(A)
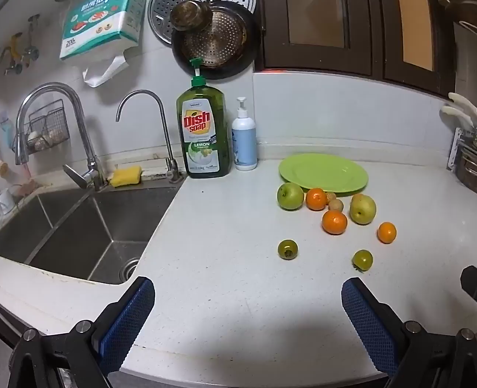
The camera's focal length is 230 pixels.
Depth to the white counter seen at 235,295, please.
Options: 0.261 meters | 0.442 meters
0.261 meters
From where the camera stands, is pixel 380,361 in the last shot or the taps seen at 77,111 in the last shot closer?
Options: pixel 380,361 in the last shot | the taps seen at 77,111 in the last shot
pixel 380,361 in the last shot
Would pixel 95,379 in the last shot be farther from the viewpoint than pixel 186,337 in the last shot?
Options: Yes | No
No
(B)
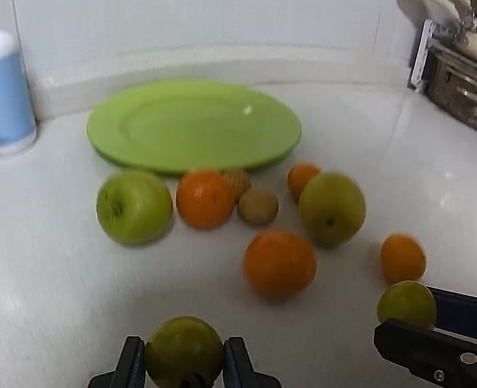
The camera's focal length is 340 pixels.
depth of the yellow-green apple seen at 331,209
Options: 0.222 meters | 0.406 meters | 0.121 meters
0.222 meters
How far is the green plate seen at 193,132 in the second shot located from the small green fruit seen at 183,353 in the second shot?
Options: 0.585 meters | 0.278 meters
0.278 meters
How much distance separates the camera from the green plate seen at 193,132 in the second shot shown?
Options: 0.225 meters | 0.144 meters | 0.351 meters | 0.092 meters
0.351 meters
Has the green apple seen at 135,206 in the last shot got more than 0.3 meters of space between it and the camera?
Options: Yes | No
No
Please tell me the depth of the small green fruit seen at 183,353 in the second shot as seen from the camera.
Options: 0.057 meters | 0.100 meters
0.100 meters
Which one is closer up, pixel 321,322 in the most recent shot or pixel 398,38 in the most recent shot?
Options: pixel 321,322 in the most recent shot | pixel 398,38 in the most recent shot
pixel 321,322 in the most recent shot
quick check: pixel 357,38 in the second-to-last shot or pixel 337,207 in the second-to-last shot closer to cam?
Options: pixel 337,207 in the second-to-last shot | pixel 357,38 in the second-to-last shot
pixel 337,207 in the second-to-last shot
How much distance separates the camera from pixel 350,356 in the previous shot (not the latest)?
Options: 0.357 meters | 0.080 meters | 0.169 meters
0.169 meters
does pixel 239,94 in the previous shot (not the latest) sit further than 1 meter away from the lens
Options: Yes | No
No
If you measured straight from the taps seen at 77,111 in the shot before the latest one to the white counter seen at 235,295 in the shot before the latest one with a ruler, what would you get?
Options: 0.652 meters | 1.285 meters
0.652 meters
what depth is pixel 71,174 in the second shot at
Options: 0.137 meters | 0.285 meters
0.285 meters
